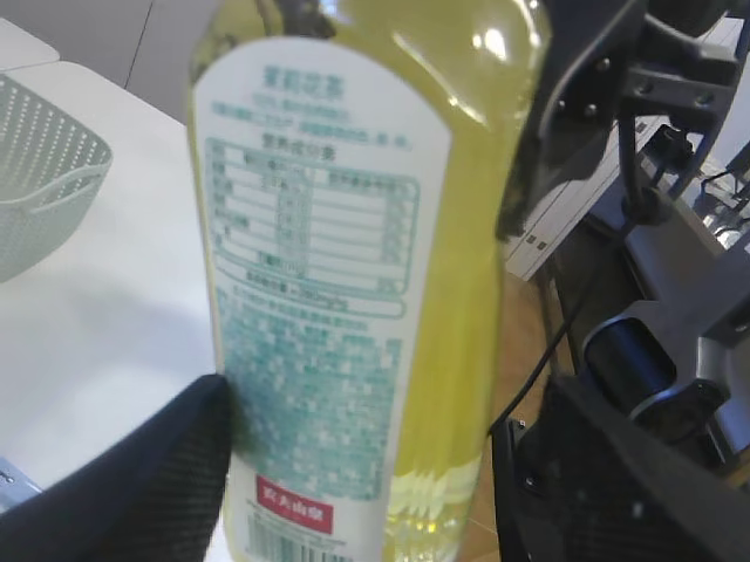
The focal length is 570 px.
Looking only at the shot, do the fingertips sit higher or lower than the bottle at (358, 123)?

lower

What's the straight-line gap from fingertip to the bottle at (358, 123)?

6.5cm

